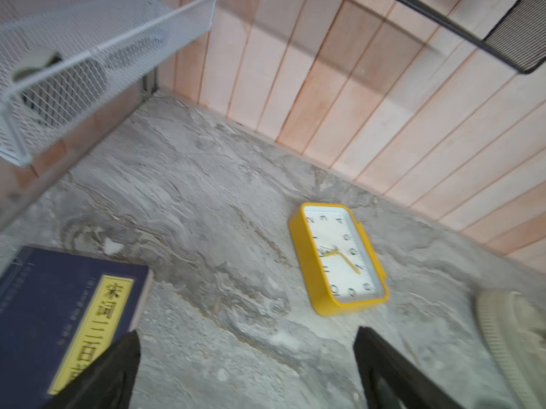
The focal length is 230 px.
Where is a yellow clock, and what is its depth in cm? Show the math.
Location: (339, 258)
Edges: (323, 203), (355, 311)
Size in pixels = √((355 − 323)² + (311 − 203)²) = 113 px
True size ≈ 14.7 cm
Depth = focal length × true size ÷ size in pixels = 230 × 14.7 ÷ 113 = 29.9 cm
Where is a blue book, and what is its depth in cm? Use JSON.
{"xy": [32, 319], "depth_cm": 20.0}
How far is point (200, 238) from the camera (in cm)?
30.6
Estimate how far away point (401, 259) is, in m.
0.404
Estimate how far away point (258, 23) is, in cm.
36.0
